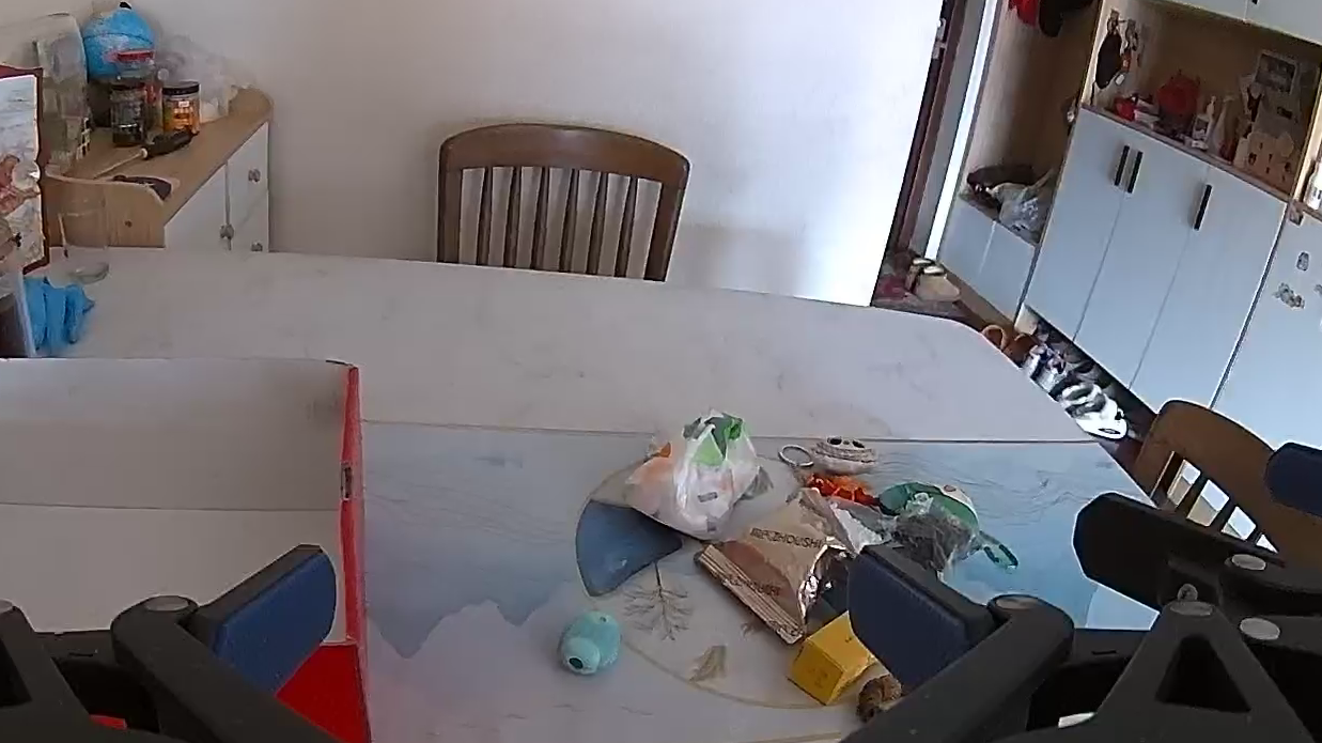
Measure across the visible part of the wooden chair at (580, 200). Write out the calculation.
Physical size ≈ 44.2 cm
Endpoints: (437, 188), (681, 209)
Size in pixels = √((681 - 437)² + (209 - 188)²) = 245 px
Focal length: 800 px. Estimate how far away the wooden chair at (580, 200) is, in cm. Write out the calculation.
Depth = focal length × physical size / size in pixels = 800 × 44.2 / 245 = 144.3 cm
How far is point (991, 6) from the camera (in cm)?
277.6
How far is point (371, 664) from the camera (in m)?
0.395
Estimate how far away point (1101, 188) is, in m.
2.294
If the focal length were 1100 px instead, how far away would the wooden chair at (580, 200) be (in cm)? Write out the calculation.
Depth = focal length × physical size / size in pixels = 1100 × 44.2 / 245 = 198.4 cm
